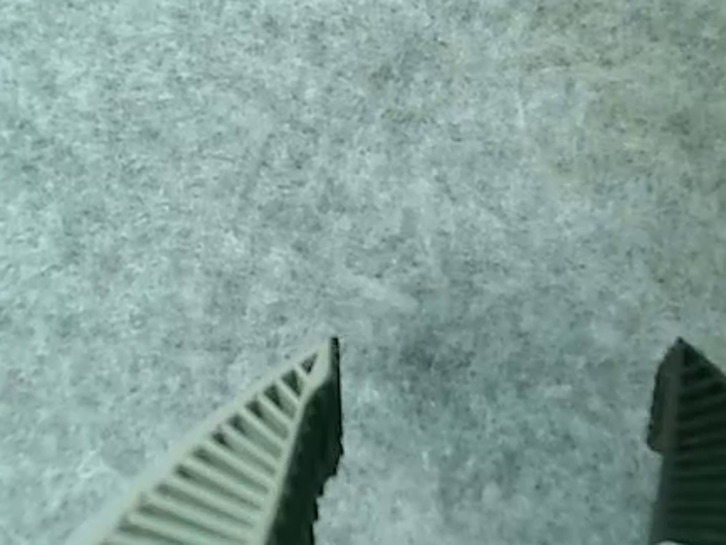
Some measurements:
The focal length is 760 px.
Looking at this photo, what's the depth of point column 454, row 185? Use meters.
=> 0.162m.
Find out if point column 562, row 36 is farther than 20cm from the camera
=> No.
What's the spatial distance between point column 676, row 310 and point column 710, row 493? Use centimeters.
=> I'd say 7.4cm.
